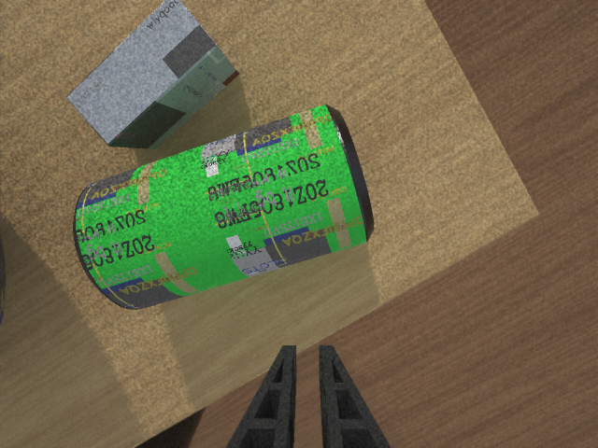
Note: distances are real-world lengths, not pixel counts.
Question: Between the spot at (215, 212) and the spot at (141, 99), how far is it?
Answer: 5.9 cm

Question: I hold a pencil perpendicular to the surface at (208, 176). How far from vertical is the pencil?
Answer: 32 degrees

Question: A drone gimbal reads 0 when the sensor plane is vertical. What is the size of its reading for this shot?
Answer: 79 degrees

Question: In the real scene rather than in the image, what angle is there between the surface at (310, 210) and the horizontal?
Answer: 11 degrees

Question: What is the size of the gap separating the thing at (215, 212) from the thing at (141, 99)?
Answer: 1.1 cm

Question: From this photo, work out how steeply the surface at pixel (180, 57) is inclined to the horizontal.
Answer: 0 degrees

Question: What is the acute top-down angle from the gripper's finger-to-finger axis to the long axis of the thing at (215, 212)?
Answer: 17 degrees

